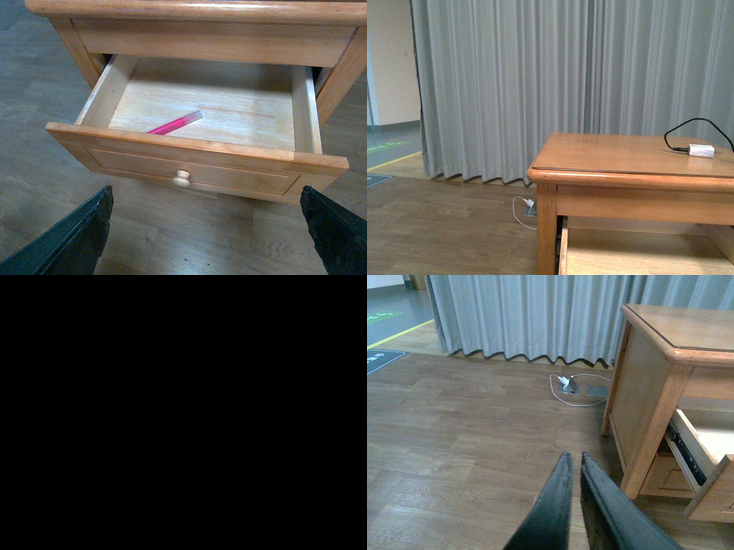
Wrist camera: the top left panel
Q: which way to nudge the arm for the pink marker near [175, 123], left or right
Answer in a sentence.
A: Relative to the gripper, the pink marker near [175, 123] is on the left.
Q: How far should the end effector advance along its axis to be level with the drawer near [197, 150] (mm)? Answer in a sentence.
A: Along where the gripper points, the separation between its tips and the drawer near [197, 150] is 149 millimetres.
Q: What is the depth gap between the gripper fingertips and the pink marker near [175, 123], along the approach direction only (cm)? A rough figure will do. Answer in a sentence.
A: The remaining forward travel before the fingers are even with the pink marker near [175, 123] is 29 centimetres.
